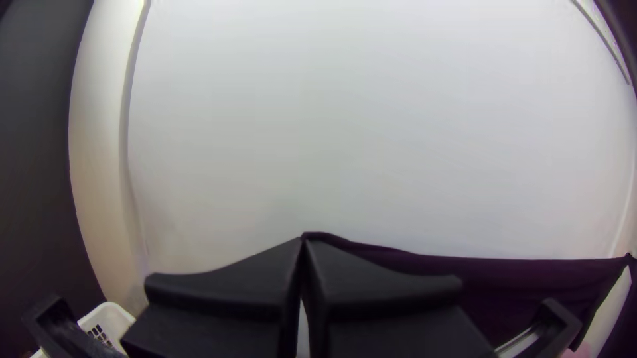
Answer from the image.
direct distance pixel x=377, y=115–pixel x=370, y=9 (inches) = 8.3
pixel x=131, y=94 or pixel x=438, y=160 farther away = pixel x=131, y=94
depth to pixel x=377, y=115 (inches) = 14.4
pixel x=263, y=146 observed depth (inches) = 16.8
